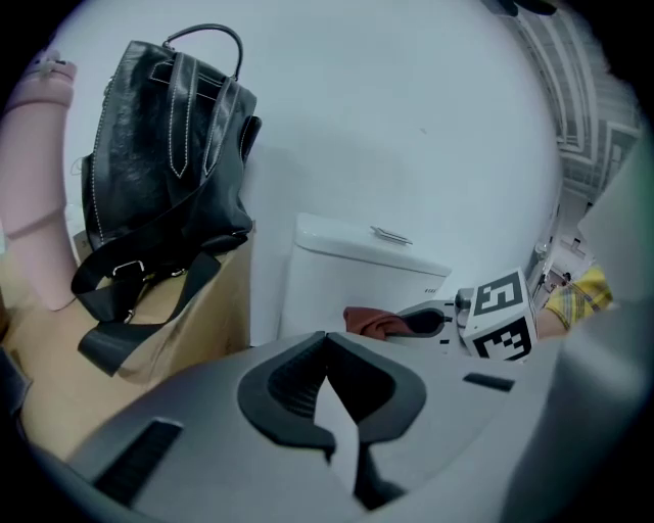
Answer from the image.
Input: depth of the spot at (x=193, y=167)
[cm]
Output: 13
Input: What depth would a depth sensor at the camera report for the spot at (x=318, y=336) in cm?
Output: 10
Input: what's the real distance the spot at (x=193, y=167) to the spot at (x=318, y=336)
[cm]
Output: 22
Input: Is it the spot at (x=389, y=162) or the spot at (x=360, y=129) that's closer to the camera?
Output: spot at (x=360, y=129)
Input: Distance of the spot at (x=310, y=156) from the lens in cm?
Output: 33
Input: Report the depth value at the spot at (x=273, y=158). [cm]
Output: 32
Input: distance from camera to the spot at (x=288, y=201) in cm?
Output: 37
